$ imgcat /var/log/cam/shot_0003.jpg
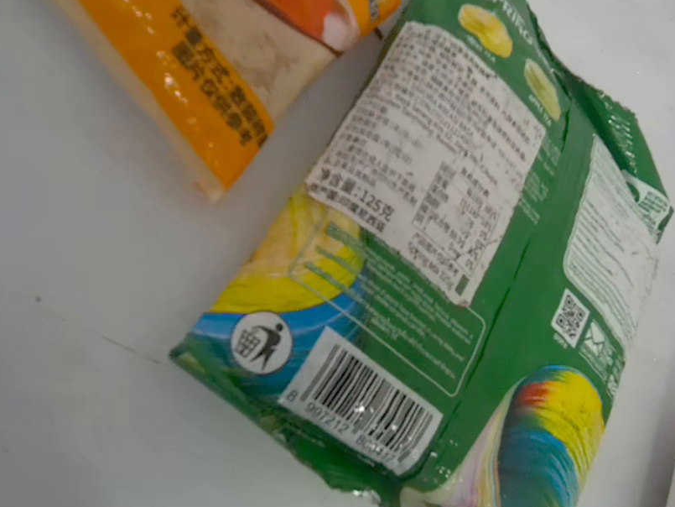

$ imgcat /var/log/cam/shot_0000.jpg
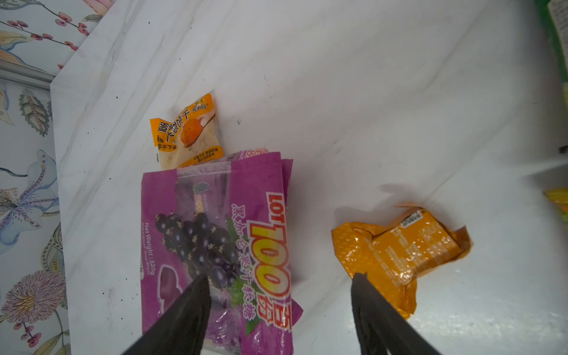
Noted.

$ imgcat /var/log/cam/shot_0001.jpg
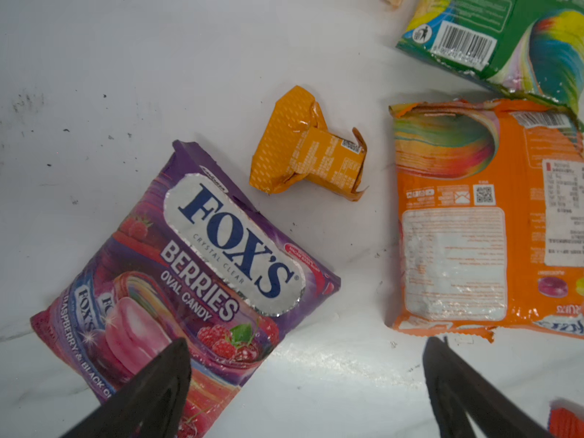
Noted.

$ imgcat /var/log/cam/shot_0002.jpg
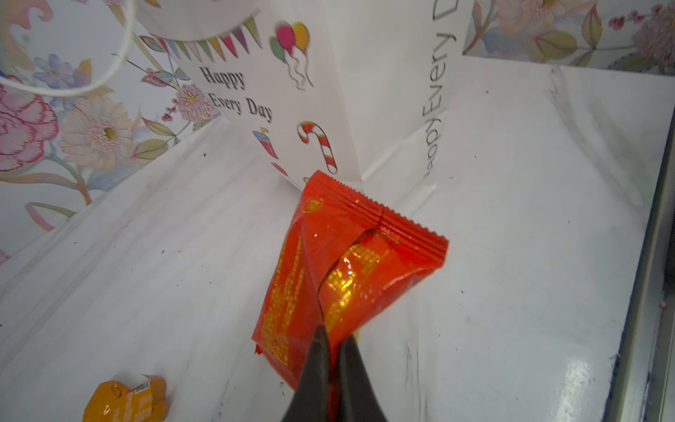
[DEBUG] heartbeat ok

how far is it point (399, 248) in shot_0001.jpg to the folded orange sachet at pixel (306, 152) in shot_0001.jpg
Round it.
9 centimeters

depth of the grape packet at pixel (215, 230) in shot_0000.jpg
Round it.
15 centimeters

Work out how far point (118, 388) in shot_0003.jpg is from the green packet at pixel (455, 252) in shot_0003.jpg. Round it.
8 centimeters

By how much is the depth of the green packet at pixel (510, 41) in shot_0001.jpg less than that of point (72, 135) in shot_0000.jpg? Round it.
26 centimeters

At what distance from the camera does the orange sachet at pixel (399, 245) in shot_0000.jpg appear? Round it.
14 centimeters

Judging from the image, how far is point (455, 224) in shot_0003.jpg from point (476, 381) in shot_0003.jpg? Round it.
4 centimeters

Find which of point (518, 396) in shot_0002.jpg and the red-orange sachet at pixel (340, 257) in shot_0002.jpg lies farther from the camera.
Point (518, 396) in shot_0002.jpg

